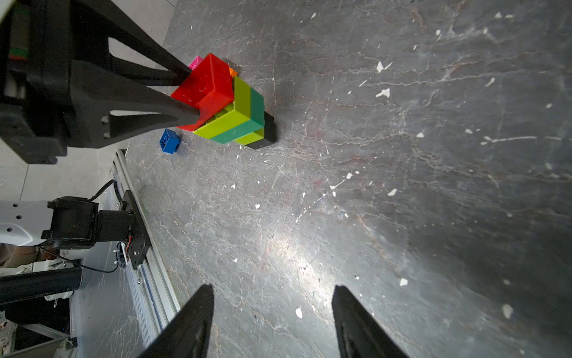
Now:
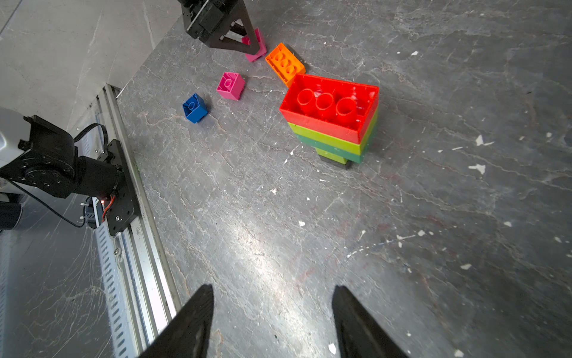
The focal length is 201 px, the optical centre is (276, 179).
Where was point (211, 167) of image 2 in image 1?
[189, 185]
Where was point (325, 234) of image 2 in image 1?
[276, 208]
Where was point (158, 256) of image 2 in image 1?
[167, 275]
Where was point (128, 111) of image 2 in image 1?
[133, 164]
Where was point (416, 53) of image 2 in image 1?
[314, 14]
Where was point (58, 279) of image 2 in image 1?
[110, 318]
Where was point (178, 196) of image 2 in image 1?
[172, 219]
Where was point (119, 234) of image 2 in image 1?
[139, 267]
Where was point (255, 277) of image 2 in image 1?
[233, 267]
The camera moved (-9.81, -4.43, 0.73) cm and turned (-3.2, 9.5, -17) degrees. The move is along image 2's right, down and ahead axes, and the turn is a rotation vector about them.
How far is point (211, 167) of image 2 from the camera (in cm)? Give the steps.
Match in image 1: (189, 185)
Lens distortion: small
With the camera's turn undone = (189, 185) rotated by (3.2, -9.5, 17) degrees = (150, 141)
Parallax in x = 150 - 211 = -61 px
Pixels from centre = 150 - 276 = -126 px
Depth = (focal length * move right - pixels from centre * move ahead) / parallax = (201 * (-9.81) - (-126) * 0.73) / (-61) = (-1971.81 - (-91.98)) / (-61) = -1879.83 / (-61) = 30.8 cm
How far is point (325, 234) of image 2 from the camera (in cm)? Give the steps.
Match in image 1: (276, 208)
Lens distortion: small
With the camera's turn undone = (276, 208) rotated by (3.2, -9.5, 17) degrees = (236, 191)
Parallax in x = 236 - 325 = -89 px
Pixels from centre = 236 - 276 = -40 px
Depth = (focal length * move right - pixels from centre * move ahead) / parallax = (201 * (-9.81) - (-40) * 0.73) / (-89) = (-1971.81 - (-29.2)) / (-89) = -1942.61 / (-89) = 21.8 cm
